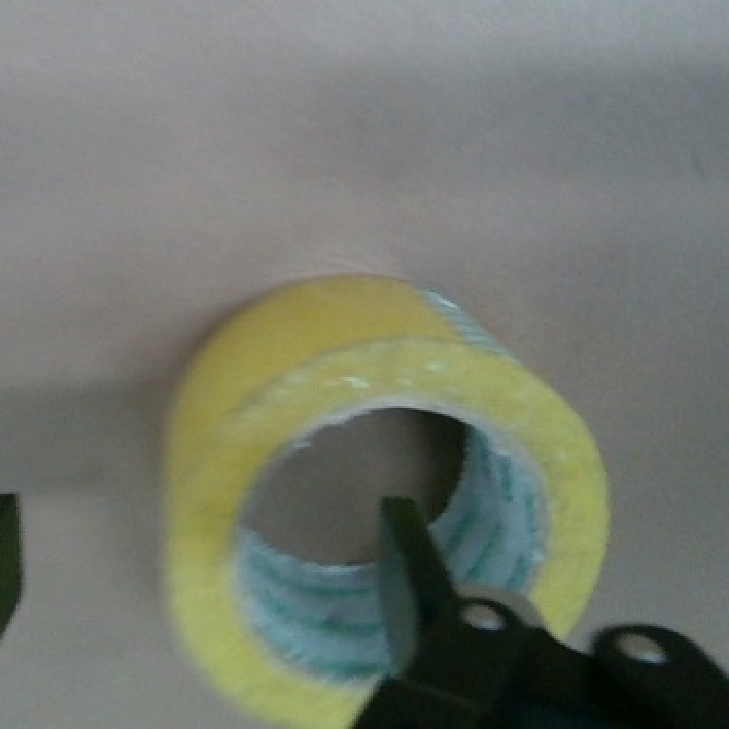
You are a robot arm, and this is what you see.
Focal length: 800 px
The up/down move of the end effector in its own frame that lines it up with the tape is 0.03 m down.
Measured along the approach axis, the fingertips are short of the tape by 0.03 m.
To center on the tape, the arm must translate right.
